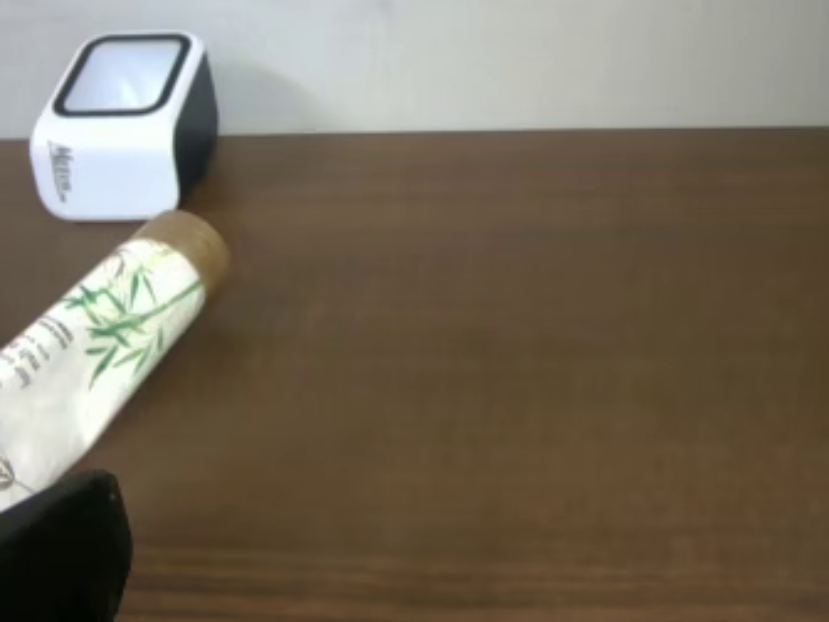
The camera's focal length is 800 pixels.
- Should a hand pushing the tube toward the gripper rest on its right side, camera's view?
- No.
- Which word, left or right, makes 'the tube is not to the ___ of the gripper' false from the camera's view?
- Left.
